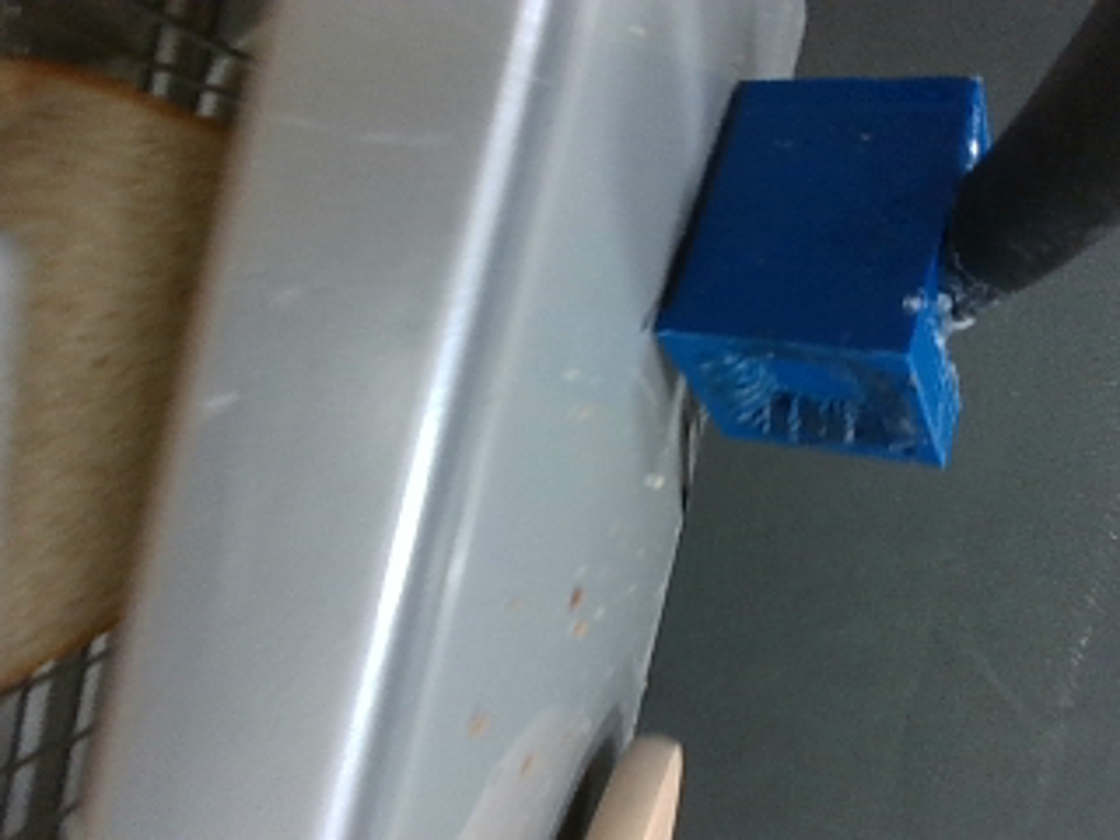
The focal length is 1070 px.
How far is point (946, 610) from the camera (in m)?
0.394
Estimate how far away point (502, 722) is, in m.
0.135
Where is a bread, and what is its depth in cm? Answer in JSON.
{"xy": [110, 176], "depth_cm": 18.6}
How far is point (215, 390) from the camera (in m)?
0.095
